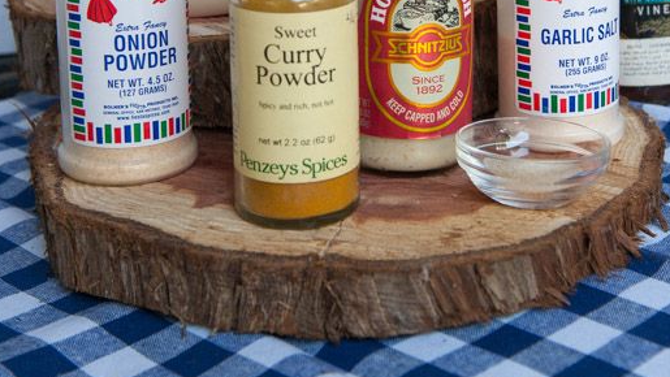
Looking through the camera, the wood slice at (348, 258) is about 27.5 inches away.
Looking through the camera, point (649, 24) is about 35.9 inches away.
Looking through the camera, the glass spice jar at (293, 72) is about 27.8 inches away.
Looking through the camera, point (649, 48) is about 36.1 inches away.
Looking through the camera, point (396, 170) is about 30.4 inches away.
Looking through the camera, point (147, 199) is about 29.4 inches away.
